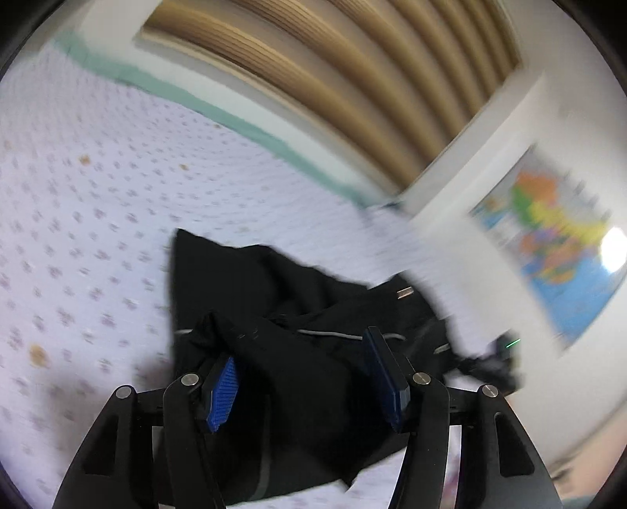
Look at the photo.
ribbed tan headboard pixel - <333, 71>
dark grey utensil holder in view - no
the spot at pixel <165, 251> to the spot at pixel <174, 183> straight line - 17 centimetres
